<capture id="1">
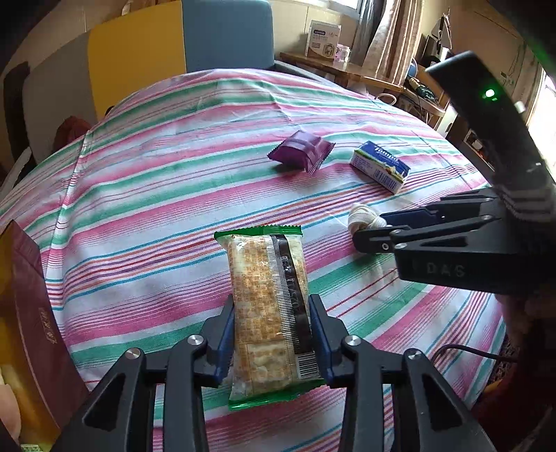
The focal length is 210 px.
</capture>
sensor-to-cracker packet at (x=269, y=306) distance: 10.4 cm
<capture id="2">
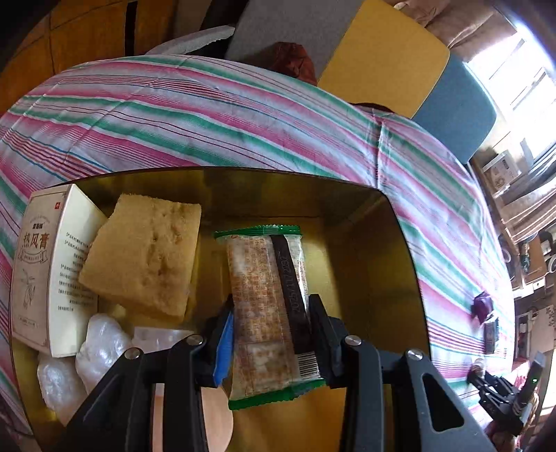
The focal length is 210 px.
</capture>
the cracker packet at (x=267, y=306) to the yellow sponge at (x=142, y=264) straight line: 6.9 cm
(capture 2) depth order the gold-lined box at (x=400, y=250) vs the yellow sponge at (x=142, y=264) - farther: The gold-lined box
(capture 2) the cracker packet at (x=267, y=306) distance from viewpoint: 10.6 cm
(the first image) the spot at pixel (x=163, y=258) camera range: 15.1 cm
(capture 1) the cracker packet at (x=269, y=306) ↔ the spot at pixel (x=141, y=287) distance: 10.1 cm
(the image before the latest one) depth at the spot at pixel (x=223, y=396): 10.2 cm
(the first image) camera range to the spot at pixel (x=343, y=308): 14.5 cm
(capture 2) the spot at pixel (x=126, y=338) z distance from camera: 8.6 cm
